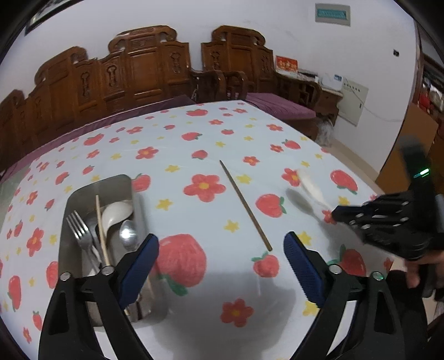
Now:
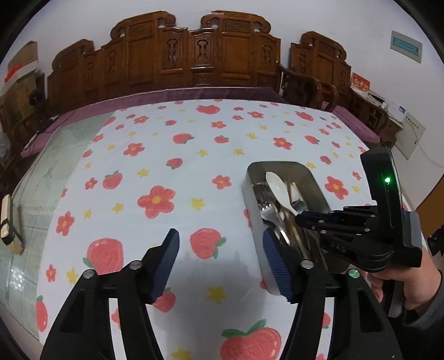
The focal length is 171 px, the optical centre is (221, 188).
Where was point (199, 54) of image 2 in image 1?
[109, 82]
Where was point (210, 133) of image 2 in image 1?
[82, 165]
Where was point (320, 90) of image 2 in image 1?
[222, 81]
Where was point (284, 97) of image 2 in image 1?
[196, 100]
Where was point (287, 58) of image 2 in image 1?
[199, 60]
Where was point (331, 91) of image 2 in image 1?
[239, 78]
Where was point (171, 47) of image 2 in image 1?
[84, 81]
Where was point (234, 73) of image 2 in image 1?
[146, 90]
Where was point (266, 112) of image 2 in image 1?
[148, 123]
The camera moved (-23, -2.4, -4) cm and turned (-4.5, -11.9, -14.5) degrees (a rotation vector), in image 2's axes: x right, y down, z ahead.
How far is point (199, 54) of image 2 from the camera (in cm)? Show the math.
Same point in image 1: (109, 82)
Lens distortion: too large to triangulate
Depth by eye ≈ 93.6 cm
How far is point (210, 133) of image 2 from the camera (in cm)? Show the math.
Same point in image 1: (82, 165)
Lens distortion: too large to triangulate
Depth by eye ≈ 43.1 cm
